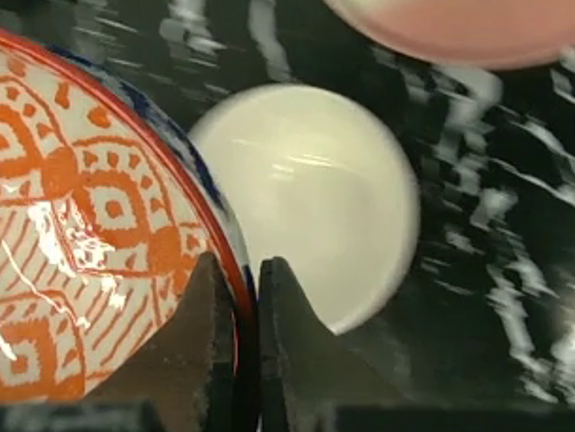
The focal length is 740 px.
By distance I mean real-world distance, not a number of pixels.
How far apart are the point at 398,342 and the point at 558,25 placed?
0.174 m

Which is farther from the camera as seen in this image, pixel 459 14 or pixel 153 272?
pixel 459 14

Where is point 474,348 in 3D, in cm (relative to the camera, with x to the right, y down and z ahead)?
(9.1, 6.4, 37.0)

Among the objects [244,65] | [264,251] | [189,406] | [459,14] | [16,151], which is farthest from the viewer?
[244,65]

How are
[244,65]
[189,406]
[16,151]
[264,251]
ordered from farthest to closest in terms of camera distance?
[244,65] > [264,251] > [16,151] > [189,406]

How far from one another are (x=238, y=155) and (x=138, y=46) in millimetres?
133

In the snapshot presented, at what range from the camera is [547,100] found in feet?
1.182

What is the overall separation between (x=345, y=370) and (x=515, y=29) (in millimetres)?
308

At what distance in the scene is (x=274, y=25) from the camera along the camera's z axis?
40.7 cm

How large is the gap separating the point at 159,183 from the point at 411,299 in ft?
0.853

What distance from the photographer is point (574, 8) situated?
349 mm

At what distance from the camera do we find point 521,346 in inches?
14.28

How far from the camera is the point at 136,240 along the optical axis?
0.488 ft

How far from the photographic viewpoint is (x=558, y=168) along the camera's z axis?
358mm

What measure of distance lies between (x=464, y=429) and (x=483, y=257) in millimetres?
347

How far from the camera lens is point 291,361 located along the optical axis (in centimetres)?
9.1

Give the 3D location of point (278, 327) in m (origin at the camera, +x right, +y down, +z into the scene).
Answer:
(-0.001, 0.015, 0.104)

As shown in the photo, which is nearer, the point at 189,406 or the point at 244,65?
the point at 189,406

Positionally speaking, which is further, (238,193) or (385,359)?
(385,359)

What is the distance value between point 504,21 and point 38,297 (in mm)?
282

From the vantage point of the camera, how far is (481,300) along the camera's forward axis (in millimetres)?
369

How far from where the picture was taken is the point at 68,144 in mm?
144

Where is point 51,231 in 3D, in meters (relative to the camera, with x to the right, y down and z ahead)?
(-0.050, 0.003, 0.154)
